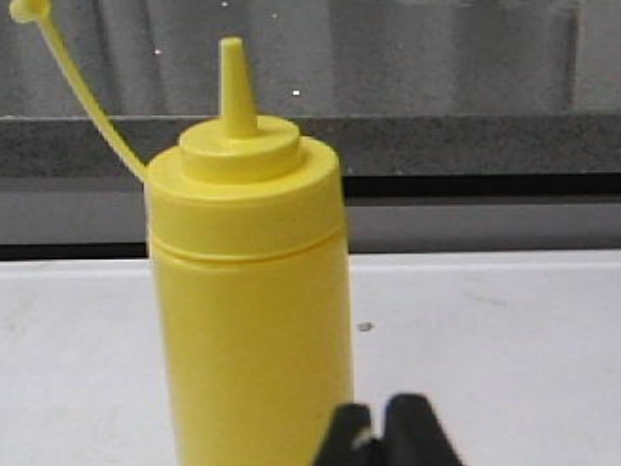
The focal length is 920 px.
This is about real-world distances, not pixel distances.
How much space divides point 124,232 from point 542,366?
28.5cm

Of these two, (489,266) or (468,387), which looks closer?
(468,387)

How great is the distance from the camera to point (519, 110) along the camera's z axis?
54.1 cm

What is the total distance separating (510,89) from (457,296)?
14.3 cm

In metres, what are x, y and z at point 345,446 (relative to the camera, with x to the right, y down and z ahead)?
(0.004, 0.023, 0.102)

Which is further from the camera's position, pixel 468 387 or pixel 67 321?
pixel 67 321

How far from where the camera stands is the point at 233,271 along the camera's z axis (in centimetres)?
27.1

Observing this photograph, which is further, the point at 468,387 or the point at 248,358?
the point at 468,387

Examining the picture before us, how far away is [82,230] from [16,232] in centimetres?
4.2

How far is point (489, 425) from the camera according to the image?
0.417 m

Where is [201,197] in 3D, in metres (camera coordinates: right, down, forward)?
(-0.031, -0.010, 0.266)

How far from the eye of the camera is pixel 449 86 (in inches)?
23.44

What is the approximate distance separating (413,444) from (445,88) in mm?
511

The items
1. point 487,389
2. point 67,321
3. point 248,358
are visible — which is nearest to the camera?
point 248,358

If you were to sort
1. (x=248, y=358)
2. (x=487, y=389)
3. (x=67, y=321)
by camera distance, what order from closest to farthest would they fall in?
(x=248, y=358), (x=487, y=389), (x=67, y=321)

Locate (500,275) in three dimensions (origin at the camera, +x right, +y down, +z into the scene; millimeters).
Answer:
(114, 26, 550)

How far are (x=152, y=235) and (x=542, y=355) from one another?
25.1 centimetres

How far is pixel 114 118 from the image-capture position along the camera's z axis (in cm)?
56.3

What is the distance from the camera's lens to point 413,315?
514 millimetres

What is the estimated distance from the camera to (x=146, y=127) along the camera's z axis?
561 mm

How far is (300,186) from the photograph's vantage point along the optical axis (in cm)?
27.0

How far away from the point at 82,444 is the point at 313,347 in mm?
181

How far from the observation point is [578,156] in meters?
0.537
